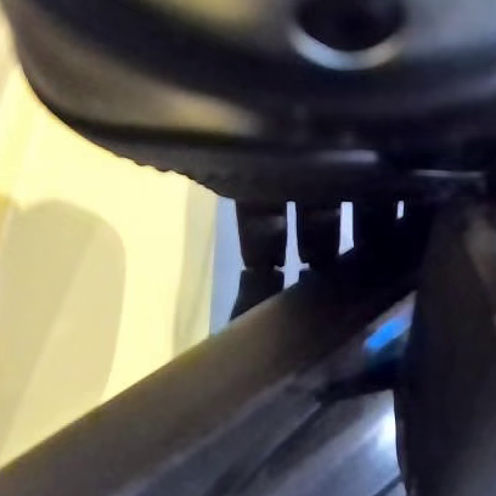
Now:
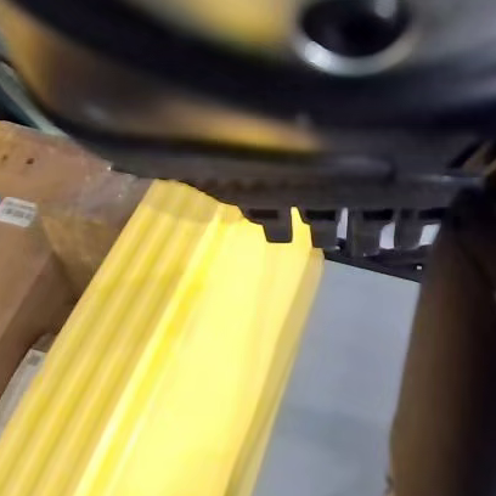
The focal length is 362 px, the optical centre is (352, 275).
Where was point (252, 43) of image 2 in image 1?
moved
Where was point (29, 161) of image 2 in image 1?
out of view
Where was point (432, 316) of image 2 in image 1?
on the gripper
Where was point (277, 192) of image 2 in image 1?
on the gripper
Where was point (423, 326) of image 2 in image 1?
on the gripper
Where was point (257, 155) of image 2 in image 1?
on the gripper
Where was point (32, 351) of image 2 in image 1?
out of view
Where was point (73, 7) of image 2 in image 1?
on the gripper
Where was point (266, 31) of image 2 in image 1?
moved
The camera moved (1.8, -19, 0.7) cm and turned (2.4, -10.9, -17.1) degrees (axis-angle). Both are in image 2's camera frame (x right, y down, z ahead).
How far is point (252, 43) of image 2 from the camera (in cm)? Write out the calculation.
Same point in image 1: it moved, so can't triangulate
Depth ≈ 4.2 cm
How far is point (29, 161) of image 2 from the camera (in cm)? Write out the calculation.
Same point in image 1: out of view, so can't triangulate
Depth ≈ 38.6 cm
